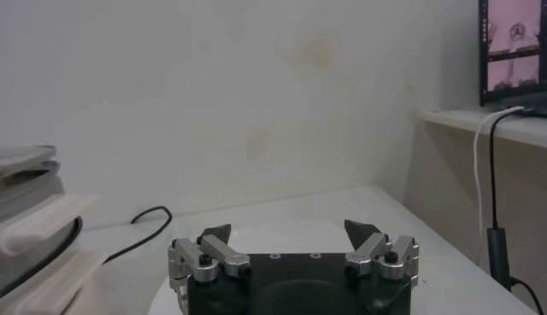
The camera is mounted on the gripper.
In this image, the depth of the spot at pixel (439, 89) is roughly 24.7 inches.
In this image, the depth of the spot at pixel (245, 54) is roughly 22.7 inches.
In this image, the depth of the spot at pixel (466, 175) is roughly 27.3 inches.
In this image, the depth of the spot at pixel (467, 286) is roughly 13.6 inches.
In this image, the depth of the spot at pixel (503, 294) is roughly 12.8 inches.
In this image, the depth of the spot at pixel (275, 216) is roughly 23.6 inches.
